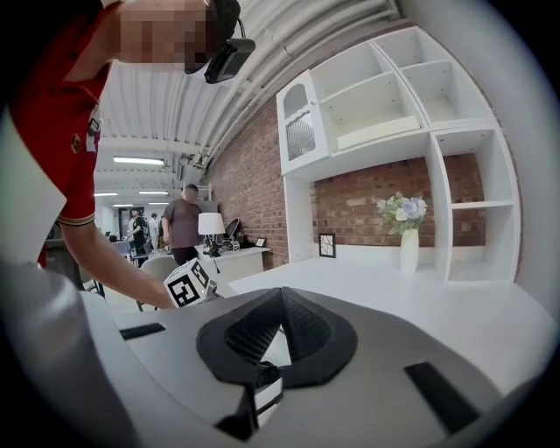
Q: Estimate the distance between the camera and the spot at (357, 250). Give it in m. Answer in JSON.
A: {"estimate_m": 0.68}
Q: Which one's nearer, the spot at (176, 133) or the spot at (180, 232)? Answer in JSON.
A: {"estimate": "spot at (180, 232)"}
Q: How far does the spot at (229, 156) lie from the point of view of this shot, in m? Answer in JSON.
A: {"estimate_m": 2.21}
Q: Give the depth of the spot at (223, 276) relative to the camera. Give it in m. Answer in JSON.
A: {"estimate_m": 1.02}
